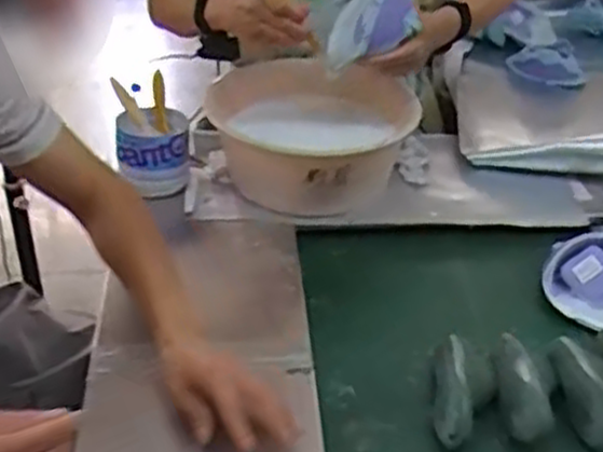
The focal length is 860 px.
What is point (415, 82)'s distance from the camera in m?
1.469

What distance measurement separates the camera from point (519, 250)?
1178 millimetres

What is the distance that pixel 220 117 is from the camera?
132.7 cm

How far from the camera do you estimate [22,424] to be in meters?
0.672

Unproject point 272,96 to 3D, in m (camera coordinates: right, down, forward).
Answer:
(-0.043, -0.194, 1.289)

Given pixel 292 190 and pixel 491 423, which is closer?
pixel 491 423

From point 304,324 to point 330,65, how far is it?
15.54 inches

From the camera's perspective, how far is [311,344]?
102.5 centimetres

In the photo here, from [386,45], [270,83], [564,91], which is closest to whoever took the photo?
[386,45]

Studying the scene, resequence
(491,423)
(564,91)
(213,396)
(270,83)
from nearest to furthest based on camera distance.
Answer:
(213,396), (491,423), (270,83), (564,91)

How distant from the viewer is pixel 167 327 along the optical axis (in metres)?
0.937

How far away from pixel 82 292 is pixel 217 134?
1205 millimetres

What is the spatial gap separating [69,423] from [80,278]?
5.855 ft

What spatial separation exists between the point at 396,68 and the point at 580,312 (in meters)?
0.410

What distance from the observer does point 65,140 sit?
38.48 inches

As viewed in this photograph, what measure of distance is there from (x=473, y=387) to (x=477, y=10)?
64.9cm

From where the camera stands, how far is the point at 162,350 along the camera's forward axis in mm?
910

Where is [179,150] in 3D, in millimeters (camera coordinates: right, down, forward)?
(-172, -106, 1220)

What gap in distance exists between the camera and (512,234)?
1.196 meters

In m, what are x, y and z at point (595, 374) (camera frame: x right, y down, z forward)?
(0.327, 0.165, 0.932)

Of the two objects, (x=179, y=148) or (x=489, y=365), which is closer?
(x=489, y=365)

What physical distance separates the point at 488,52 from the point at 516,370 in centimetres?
86.3

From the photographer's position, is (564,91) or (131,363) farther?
(564,91)
